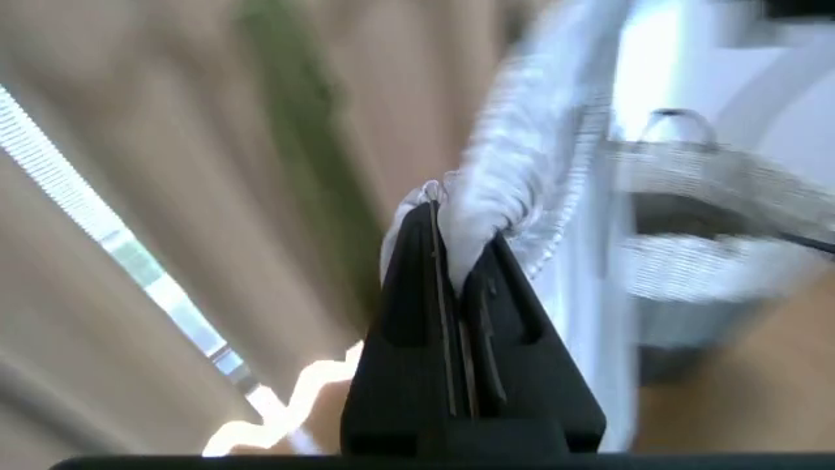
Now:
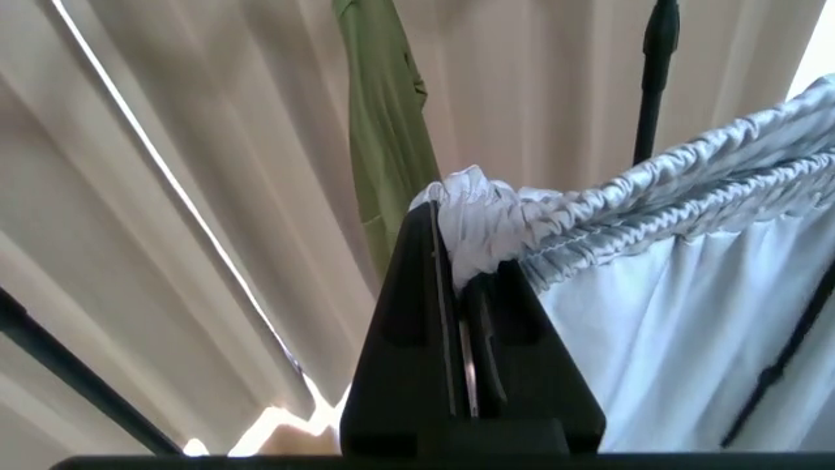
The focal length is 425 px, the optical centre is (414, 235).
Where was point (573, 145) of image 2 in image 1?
[470, 128]
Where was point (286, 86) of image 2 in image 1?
[197, 102]
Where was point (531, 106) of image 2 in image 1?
[428, 97]
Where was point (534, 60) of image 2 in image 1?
[423, 57]
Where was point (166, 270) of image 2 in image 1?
[96, 300]
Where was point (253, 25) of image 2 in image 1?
[156, 46]
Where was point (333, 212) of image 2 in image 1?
[260, 217]
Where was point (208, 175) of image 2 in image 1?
[128, 197]
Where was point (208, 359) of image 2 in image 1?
[152, 386]
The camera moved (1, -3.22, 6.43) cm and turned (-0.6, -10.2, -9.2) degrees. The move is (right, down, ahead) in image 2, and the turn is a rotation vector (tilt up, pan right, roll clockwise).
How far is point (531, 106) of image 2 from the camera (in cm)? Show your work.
In image 1: (428, 97)
Lens distortion: small
With the camera's turn undone = (428, 97) rotated by (0.6, 10.2, 9.2) degrees = (528, 99)
Disparity in y = 99 - 106 = -7 px, too small to triangulate
Depth ~ 73.6 cm
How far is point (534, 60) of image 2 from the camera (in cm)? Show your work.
In image 1: (423, 57)
Lens distortion: small
With the camera's turn undone = (423, 57) rotated by (0.6, 10.2, 9.2) degrees = (530, 57)
Disparity in x = 530 - 534 = -4 px, too small to triangulate
Depth ~ 68.8 cm
